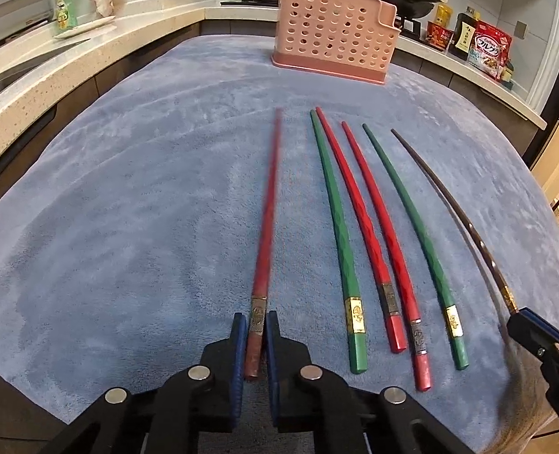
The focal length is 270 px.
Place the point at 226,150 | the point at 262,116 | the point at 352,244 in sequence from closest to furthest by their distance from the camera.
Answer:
the point at 352,244
the point at 226,150
the point at 262,116

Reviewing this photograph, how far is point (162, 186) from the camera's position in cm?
17.2

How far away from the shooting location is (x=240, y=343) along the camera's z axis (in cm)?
9.4

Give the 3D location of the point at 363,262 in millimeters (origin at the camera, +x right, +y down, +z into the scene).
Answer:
(51, 21, 157)

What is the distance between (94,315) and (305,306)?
4.39 inches

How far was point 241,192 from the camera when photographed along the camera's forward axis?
0.178m

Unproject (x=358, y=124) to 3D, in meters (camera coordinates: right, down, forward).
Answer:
(0.085, -0.108, 0.266)

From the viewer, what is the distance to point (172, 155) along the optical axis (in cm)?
19.3

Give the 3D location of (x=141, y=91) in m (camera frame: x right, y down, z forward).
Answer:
(-0.159, -0.167, 0.266)

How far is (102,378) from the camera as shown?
0.309ft

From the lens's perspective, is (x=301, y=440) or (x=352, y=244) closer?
(x=301, y=440)

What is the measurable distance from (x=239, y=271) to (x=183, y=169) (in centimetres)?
9.2

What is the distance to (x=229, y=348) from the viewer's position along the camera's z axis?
89 millimetres

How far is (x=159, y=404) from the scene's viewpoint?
5.6 cm

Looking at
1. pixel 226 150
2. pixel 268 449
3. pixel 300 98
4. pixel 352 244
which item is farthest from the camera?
pixel 300 98

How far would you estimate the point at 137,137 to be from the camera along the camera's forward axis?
20.5 centimetres

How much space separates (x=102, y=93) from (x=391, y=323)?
0.479m

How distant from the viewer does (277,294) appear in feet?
0.449

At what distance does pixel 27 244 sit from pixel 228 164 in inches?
6.23

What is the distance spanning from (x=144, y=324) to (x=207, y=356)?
52 millimetres

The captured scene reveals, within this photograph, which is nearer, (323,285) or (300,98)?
(323,285)

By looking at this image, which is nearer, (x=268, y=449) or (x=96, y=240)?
(x=268, y=449)

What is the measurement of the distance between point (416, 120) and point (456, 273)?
23.7 cm
